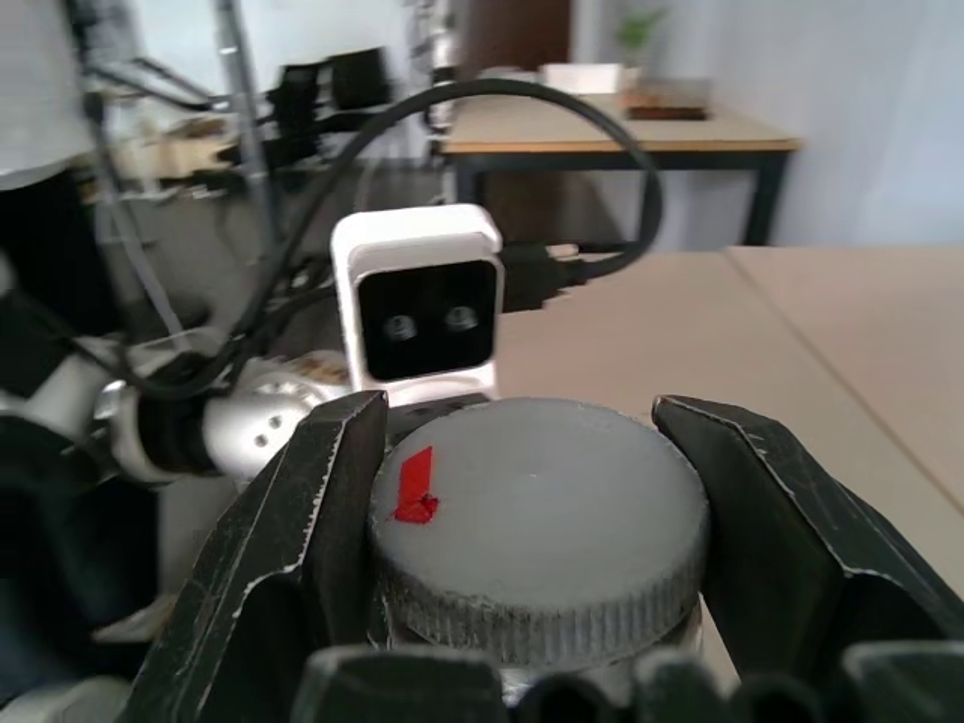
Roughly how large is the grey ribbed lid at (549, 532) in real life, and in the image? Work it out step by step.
Real size ≈ 4.3 cm
Endpoints: (372, 527), (707, 538)
Size in pixels = sqrt((707 - 372)^2 + (538 - 527)^2) = 335 px
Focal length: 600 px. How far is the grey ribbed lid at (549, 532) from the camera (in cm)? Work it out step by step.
Distance = focal length * real size / size in pixels = 600 * 4.3 / 335 = 7.7 cm
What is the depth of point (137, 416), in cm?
26.1
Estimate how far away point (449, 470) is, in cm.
8.6
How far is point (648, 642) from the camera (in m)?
0.069
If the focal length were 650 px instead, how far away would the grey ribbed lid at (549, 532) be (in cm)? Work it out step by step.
Distance = focal length * real size / size in pixels = 650 * 4.3 / 335 = 8.3 cm
